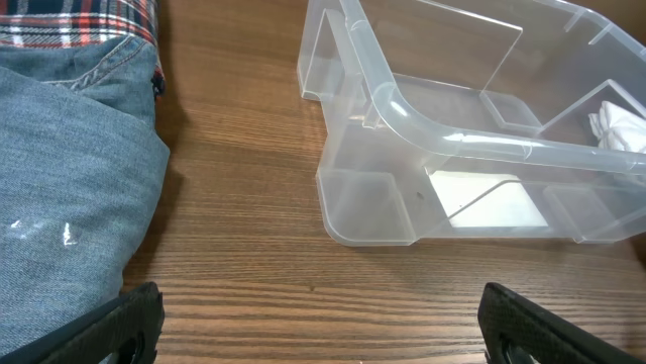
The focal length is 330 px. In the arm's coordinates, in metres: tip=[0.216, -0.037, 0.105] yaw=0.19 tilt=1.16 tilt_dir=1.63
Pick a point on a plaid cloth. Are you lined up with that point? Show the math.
Plaid cloth: at (41, 23)
Where the gripper would land if lowered vertically: below the image
Offset right in the image ≈ -0.187 m
Offset up in the image ≈ 0.194 m
Image right, in the arm's axes = (cos(yaw), sin(yaw)) = (cos(0.19), sin(0.19)) = (0.982, 0.189)
Image up, in the arm's axes = (-sin(yaw), cos(yaw)) = (-0.189, 0.982)
Move = offset right × image right + offset up × image up = -0.187 × (0.982, 0.189) + 0.194 × (-0.189, 0.982) = (-0.220, 0.155) m
New position = tip + move = (0.216, -0.037) + (-0.220, 0.155) = (-0.004, 0.118) m
Distance to move = √((-0.220)² + 0.155²) = 0.269 m
Lined up (within 0.02 m)? 0.269 ≥ 0.02, so no
